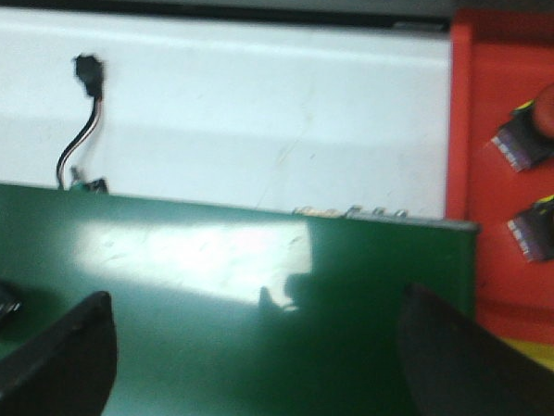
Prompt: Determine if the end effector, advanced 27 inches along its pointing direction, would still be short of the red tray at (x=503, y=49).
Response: No

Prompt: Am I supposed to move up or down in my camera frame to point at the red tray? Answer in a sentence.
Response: To line up on the red tray, the camera view shows the gripper should go up.

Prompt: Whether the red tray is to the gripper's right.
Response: Yes

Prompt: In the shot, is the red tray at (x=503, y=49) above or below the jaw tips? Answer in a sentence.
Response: In the shot, the red tray at (x=503, y=49) is above the jaw tips.

